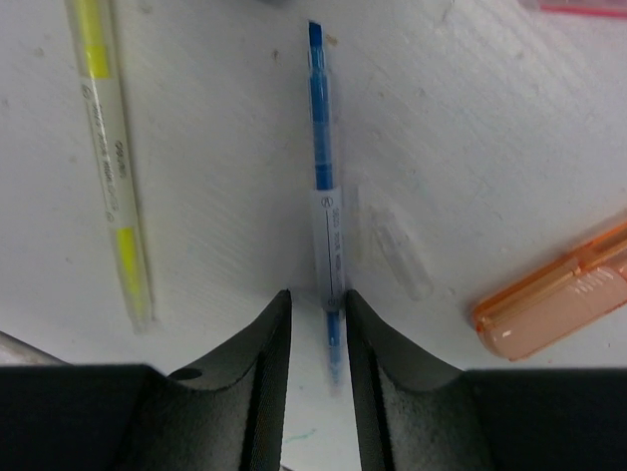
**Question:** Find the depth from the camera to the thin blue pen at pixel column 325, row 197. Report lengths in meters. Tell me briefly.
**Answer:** It's about 0.12m away.

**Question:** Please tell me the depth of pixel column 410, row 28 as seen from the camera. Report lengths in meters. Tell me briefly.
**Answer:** Pixel column 410, row 28 sits about 0.10m away.

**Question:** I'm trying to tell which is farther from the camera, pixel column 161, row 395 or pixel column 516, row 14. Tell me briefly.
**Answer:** It would be pixel column 516, row 14.

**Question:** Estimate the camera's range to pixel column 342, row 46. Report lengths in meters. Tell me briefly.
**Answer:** Its depth is about 0.11m.

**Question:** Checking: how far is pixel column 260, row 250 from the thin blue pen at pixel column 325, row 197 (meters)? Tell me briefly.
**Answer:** About 0.03m, straight-line.

